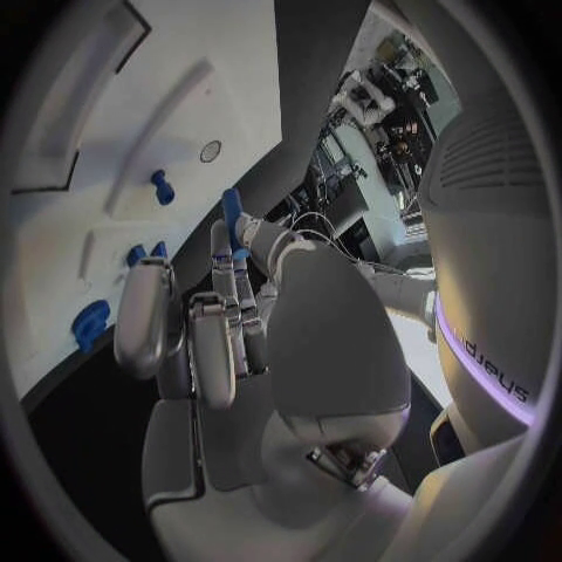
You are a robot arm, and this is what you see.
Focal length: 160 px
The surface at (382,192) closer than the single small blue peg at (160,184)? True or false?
false

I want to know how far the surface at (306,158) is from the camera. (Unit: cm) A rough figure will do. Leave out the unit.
36

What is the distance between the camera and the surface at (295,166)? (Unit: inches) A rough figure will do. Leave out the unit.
14

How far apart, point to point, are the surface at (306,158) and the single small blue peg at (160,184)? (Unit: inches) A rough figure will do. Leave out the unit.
15

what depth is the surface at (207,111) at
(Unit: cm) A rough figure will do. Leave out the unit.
8

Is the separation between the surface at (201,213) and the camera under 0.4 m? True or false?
true

